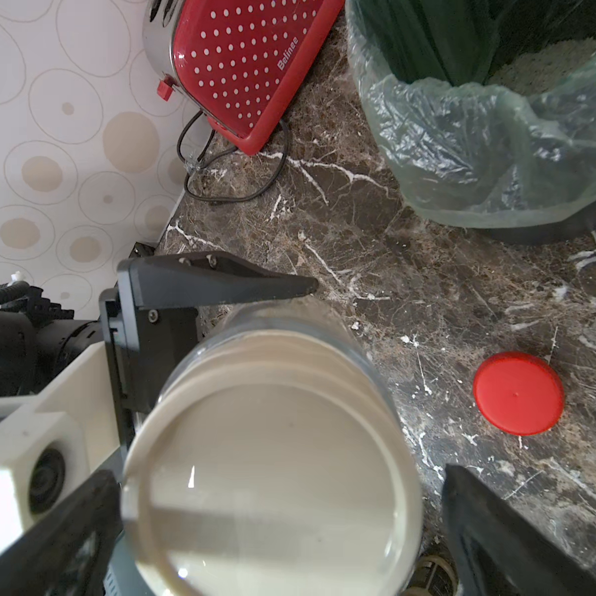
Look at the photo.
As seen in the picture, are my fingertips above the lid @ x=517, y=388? no
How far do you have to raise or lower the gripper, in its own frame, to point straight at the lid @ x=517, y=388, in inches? 4.5 in down
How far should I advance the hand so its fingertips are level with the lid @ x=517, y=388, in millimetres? 172 mm
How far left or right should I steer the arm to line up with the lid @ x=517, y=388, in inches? 8.3 in right
